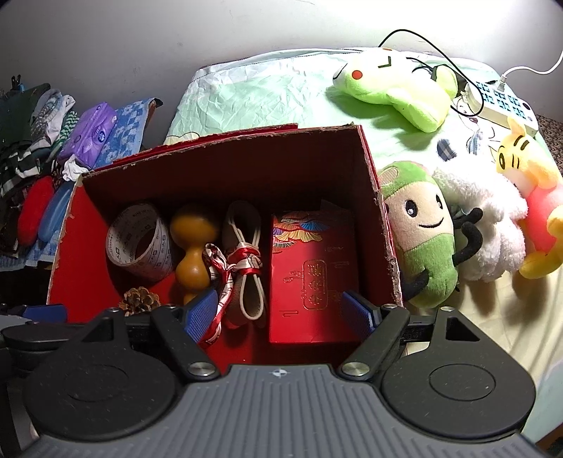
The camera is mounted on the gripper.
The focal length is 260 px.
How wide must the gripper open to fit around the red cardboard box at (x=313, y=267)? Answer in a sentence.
The span of the red cardboard box at (x=313, y=267) from edge to edge is 8.0cm.
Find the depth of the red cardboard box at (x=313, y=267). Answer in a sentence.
The estimated depth of the red cardboard box at (x=313, y=267) from the camera is 24.0cm.
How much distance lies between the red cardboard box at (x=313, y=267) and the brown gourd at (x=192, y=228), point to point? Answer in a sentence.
A string stretched from the red cardboard box at (x=313, y=267) to the brown gourd at (x=192, y=228) would measure 13.3cm.
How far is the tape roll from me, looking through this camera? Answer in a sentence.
In camera coordinates, the tape roll has a depth of 31.0cm.
